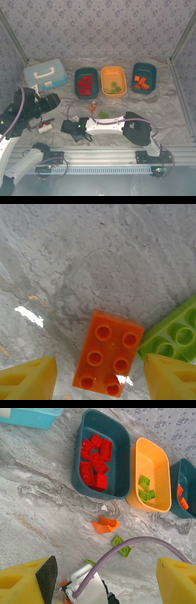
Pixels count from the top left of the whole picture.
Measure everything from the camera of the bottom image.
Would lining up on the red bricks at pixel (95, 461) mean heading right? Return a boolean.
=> false
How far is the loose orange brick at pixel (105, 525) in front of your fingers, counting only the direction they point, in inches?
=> about 11 in
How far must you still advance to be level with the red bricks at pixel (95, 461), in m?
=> about 0.39 m
